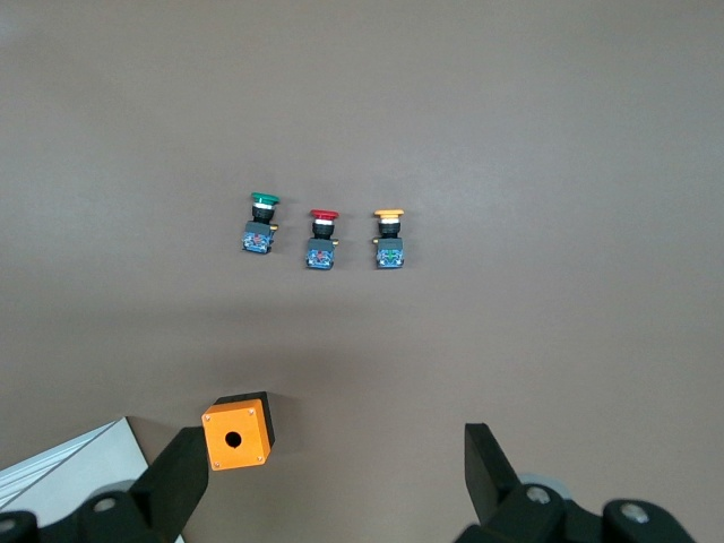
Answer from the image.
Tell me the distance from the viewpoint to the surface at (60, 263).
61.4 cm
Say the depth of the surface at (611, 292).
60.0 cm
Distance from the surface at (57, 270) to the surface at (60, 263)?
1.3 cm
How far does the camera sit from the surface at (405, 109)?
58.4 cm
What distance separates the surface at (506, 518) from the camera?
9.7 cm
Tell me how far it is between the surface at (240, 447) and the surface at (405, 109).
49.7 cm
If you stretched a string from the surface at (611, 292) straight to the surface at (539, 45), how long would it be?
34.6 cm
